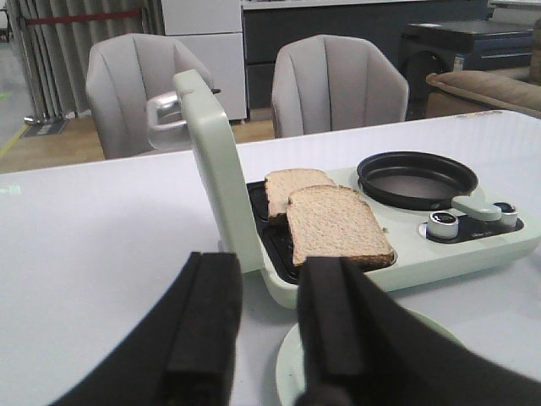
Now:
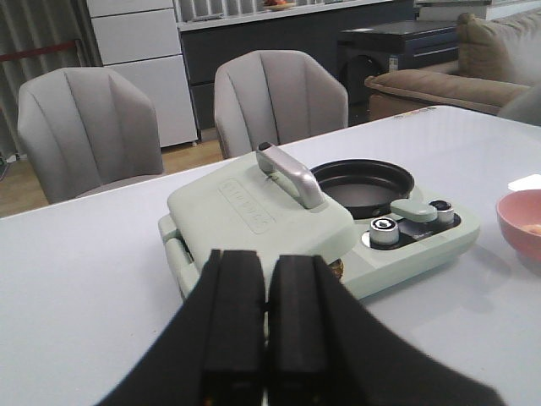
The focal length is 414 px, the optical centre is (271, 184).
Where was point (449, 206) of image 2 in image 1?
[513, 210]
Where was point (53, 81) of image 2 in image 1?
[122, 45]
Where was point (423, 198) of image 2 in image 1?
[485, 198]
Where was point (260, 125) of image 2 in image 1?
[315, 110]
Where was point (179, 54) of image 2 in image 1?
[239, 32]
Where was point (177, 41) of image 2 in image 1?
[239, 18]
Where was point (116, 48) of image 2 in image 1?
[180, 20]
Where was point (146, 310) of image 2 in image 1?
hidden
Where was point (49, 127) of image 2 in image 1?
[114, 88]
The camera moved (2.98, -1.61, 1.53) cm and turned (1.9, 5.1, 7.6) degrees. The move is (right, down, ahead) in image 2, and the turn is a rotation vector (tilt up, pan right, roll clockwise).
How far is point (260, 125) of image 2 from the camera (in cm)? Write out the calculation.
Match in image 1: (315, 110)
Lens distortion: small
With the camera's turn undone = (315, 110) rotated by (-1.9, -5.1, -7.6) degrees = (269, 122)
Disparity in x = 269 - 260 = 9 px, too small to triangulate
Estimated depth ~ 147.5 cm
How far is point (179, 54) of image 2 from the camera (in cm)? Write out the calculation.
Match in image 1: (239, 32)
Lens distortion: small
With the camera's turn undone = (239, 32) rotated by (-1.9, -5.1, -7.6) degrees = (183, 53)
Disparity in x = 183 - 179 = 4 px, too small to triangulate
Estimated depth ~ 321.3 cm
